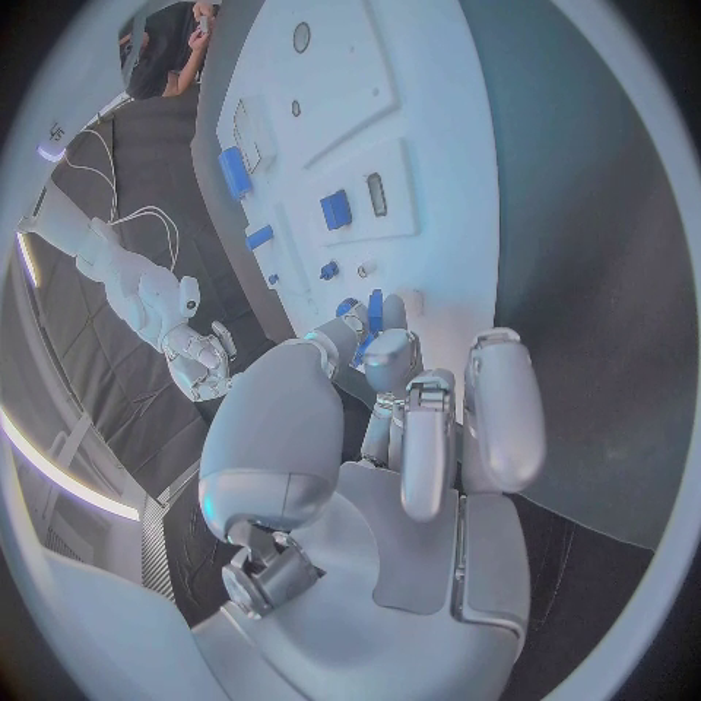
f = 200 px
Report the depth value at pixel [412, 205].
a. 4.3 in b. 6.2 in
a. 4.3 in

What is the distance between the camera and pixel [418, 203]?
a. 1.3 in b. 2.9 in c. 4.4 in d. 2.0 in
c. 4.4 in

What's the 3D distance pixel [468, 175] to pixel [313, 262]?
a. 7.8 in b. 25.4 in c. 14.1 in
a. 7.8 in

